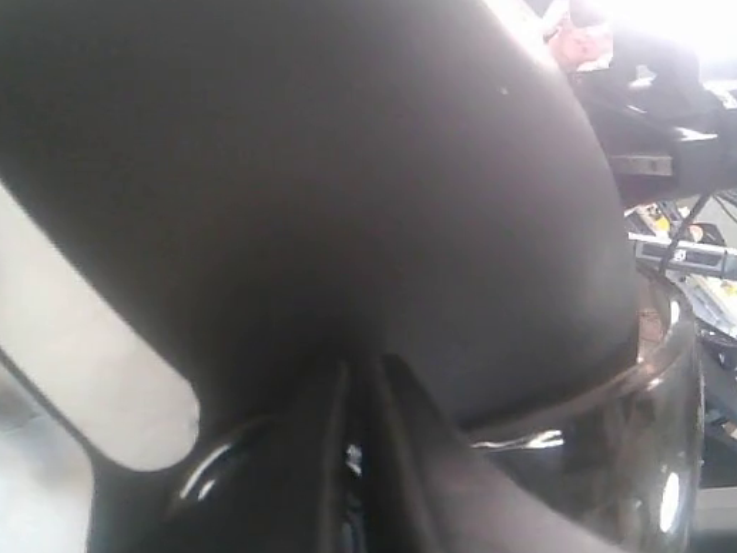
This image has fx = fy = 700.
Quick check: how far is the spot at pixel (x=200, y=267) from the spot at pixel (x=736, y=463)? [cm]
151.3 cm
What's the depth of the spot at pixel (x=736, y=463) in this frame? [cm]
139.7 cm
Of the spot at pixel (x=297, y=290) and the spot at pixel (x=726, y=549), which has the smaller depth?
the spot at pixel (x=297, y=290)
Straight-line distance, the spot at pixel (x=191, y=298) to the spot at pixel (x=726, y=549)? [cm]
52.7 cm
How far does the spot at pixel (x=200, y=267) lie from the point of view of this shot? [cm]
13.0 cm
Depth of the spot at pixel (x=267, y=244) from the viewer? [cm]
13.4 cm
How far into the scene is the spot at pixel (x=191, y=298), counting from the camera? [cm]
13.1 cm
